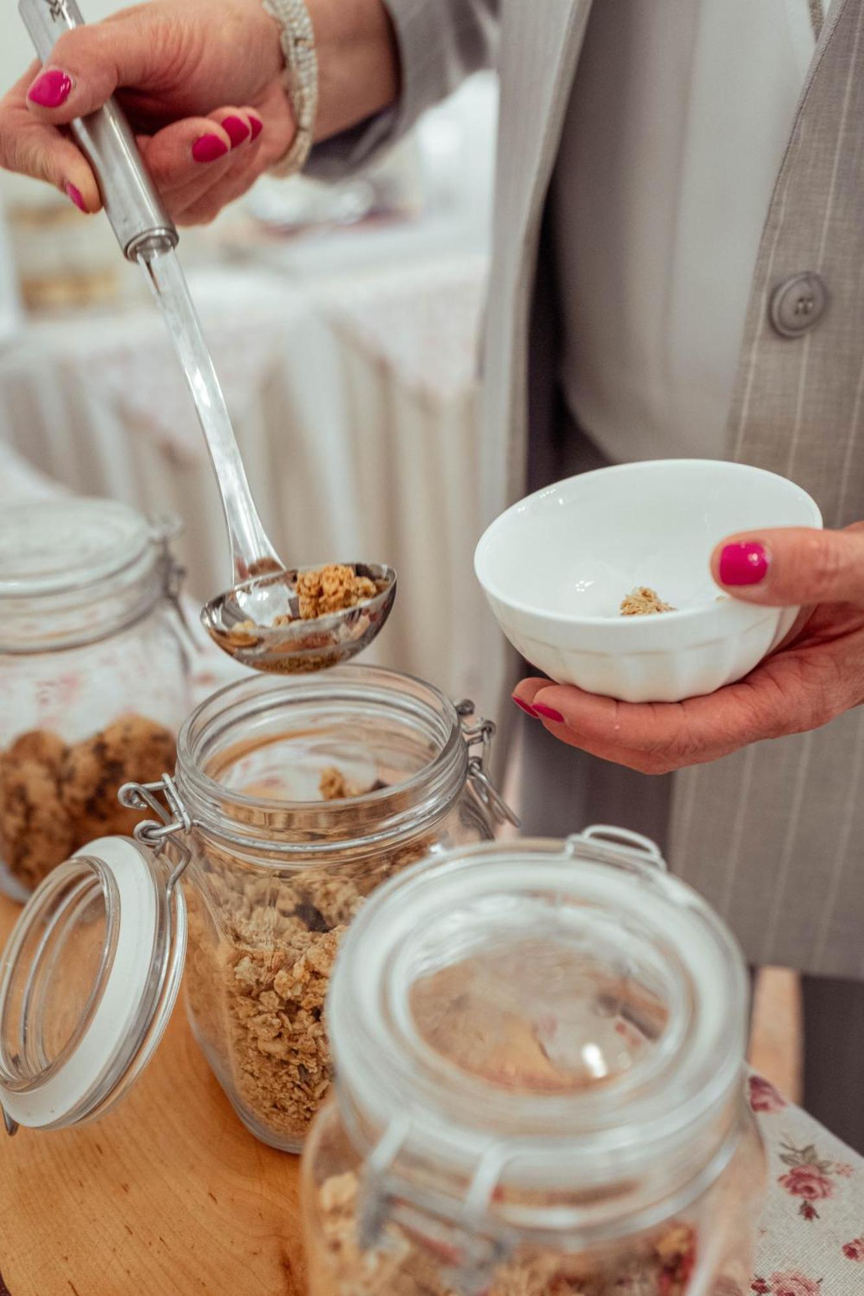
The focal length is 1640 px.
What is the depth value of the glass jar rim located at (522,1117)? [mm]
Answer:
Its depth is about 387 mm.
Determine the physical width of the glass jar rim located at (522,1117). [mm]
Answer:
101 mm wide.
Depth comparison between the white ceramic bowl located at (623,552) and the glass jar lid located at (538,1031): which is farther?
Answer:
The white ceramic bowl, it's more distant.
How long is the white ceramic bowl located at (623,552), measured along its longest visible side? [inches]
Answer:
I'd guess 4.7 in.
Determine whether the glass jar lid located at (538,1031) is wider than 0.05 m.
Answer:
Yes.
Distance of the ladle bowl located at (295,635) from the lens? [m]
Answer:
Somewhere near 0.572 m.
